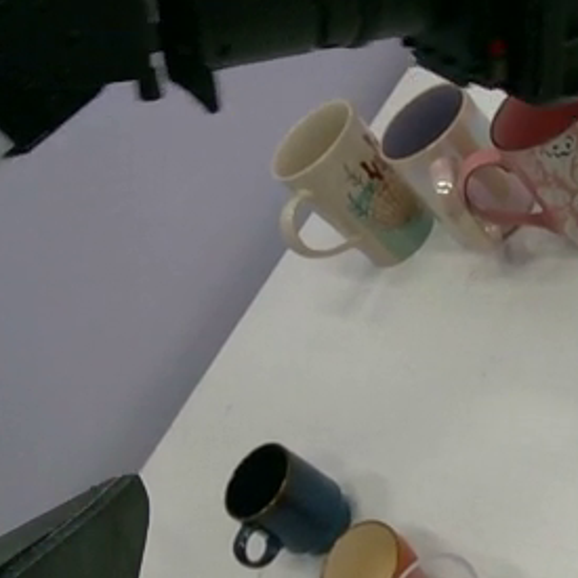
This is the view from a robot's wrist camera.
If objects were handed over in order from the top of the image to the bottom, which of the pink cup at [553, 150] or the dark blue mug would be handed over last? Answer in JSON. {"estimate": "the dark blue mug"}
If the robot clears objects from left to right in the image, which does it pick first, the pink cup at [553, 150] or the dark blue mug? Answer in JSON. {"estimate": "the dark blue mug"}
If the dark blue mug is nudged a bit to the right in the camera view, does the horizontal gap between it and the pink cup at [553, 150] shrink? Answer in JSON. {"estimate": "yes"}
